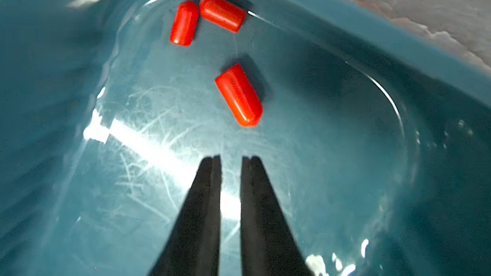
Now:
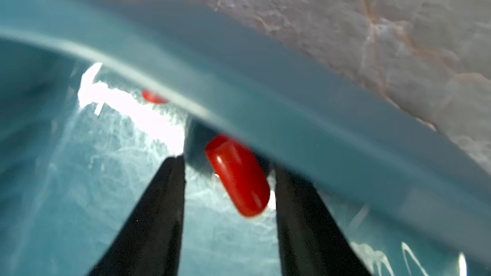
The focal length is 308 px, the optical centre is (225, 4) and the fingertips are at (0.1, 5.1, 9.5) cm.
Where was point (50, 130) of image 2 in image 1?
[100, 73]
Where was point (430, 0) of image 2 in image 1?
out of view
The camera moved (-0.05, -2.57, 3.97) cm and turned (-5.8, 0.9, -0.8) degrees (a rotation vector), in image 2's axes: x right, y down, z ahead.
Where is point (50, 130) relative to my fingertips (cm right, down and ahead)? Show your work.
In image 1: (100, 73)
Lens distortion: small
Without the rotation = (100, 73) rotated by (5.8, -0.9, 0.8) degrees = (96, 39)
Parallax in y = 39 − 130 = -91 px
Pixels from centre = 39 − 4 = 35 px
Depth = (focal length × move down − pixels from centre × move ahead) / parallax = (308 × (-2.57) − 35 × 3.97) / (-91) = (-791.56 − 138.95) / (-91) = -930.51 / (-91) = 10.2 cm
Right of the camera ≈ -5.8 cm
Down from the camera ≈ 3.9 cm
From the fingertips = (right, down, depth) − fingertips = (-5.8, 3.9, 10.2) − (0.1, 5.1, 9.5) = (-5.9, -1.2, 0.7) cm
Between the fingers? no
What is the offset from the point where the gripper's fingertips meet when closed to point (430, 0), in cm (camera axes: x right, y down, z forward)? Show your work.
In image 1: out of view, so can't triangulate
Depth ≈ 8.9 cm
Right of the camera = (x − centre x) × depth / focal length = (430 − 225) × 8.9 / 308 = 5.9 cm
Down from the camera = (y − centre y) × depth / focal length = (0 − 4) × 8.9 / 308 = -0.1 cm
From the fingertips = (right, down, depth) − fingertips = (5.9, -0.1, 8.9) − (0.1, 5.1, 9.5) = (5.8, -5.2, -0.6) cm
Between the fingers? no
